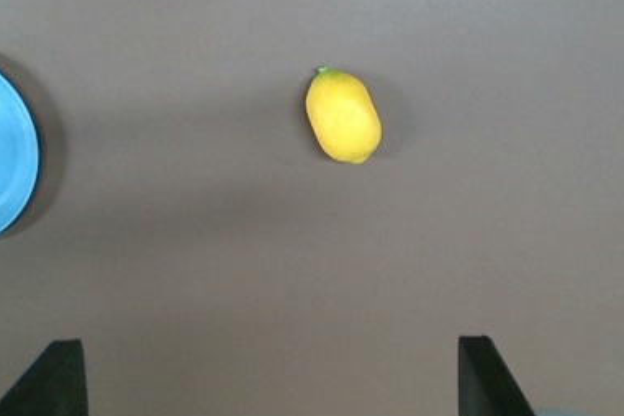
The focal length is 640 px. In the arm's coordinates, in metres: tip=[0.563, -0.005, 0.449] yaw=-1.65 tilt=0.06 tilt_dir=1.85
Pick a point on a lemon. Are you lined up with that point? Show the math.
Lemon: pixel (341, 113)
Spot straight below the gripper: (324, 121)
Gap right in the image ≈ 0.014 m
Gap up in the image ≈ 0.007 m
Image right, in the arm's axes = (cos(yaw), sin(yaw)) = (cos(-1.65), sin(-1.65)) = (-0.079, -0.997)
Image up, in the arm's axes = (-sin(yaw), cos(yaw)) = (0.997, -0.079)
Move = gap right × image right + gap up × image up = 0.014 × (-0.079, -0.997) + 0.007 × (0.997, -0.079) = (0.006, -0.015) m
Target = tip + move = (0.563, -0.005) + (0.006, -0.015) = (0.569, -0.020) m
Distance to move = √(0.006² + (-0.015)²) = 0.016 m
Lined up (within 0.02 m)? 0.016 < 0.02, so yes
